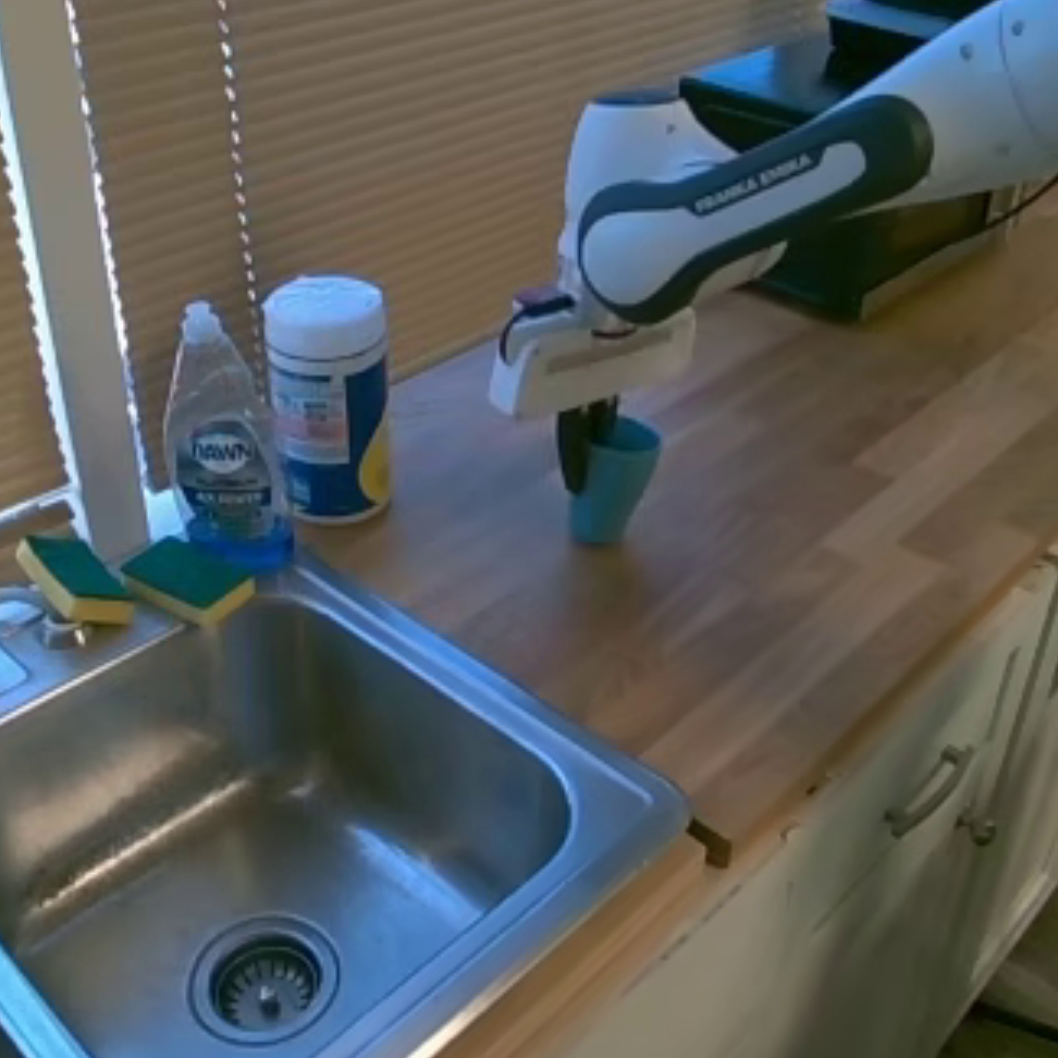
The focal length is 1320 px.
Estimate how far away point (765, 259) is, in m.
0.959
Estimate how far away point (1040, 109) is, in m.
0.747
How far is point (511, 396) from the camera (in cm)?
104.4
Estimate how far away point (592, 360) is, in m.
1.076
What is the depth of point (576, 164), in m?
1.006
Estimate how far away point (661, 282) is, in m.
0.884
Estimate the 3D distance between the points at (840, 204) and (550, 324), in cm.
29.0
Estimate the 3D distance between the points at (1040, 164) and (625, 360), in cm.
39.0
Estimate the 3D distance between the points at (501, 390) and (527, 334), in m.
0.052
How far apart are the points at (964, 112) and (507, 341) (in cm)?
38.1
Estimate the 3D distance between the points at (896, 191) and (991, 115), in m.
0.065
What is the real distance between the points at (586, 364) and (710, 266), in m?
0.222
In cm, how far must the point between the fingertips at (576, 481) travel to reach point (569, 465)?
2.4
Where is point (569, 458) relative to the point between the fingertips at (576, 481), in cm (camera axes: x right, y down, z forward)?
-0.8, -2.1, -2.2
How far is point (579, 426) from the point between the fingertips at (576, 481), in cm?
6.9
